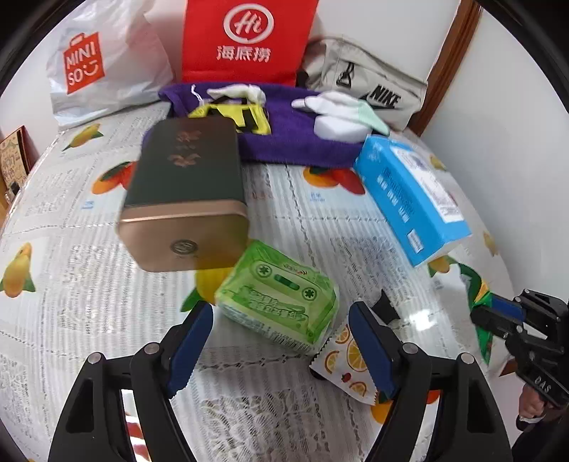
Question: Which of the grey Nike bag and the purple towel is at the front, depth-wise?
Answer: The purple towel.

Question: Between the light green tissue pack and the blue tissue box, which is at greater depth?
Answer: The blue tissue box.

Question: Determine whether the light green tissue pack is wider than 20 cm.
Answer: No.

